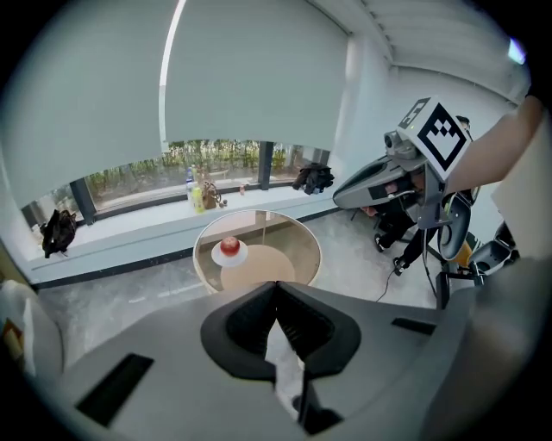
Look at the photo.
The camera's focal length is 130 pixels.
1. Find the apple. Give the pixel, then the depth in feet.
x=229, y=244, 1.7 ft
